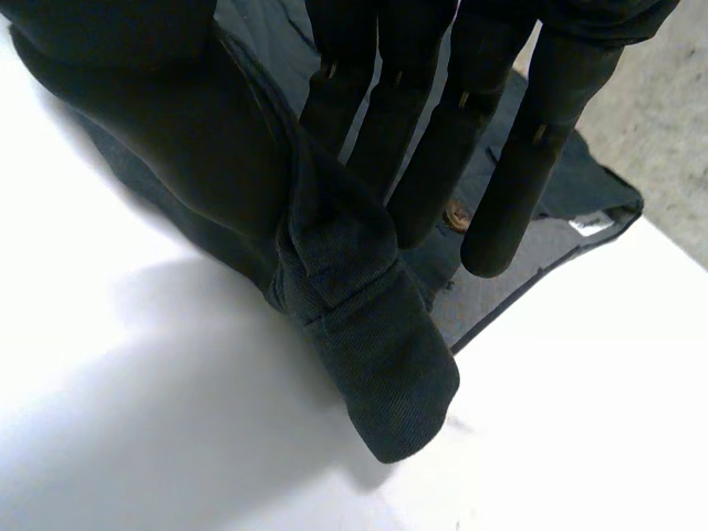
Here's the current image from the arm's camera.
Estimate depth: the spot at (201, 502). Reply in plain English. Looking through the camera, the spot at (201, 502) is about 16.2 cm away.
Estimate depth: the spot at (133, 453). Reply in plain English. Looking through the camera, the spot at (133, 453) is about 16.3 cm away.
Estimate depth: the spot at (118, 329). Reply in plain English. Looking through the camera, the spot at (118, 329) is about 18.4 cm away.
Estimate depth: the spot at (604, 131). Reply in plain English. Looking through the camera, the spot at (604, 131) is about 54.4 cm away.
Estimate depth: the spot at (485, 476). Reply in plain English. Looking through the camera, the spot at (485, 476) is about 21.4 cm away.
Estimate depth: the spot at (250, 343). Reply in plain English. Looking through the camera, the spot at (250, 343) is about 20.3 cm away.
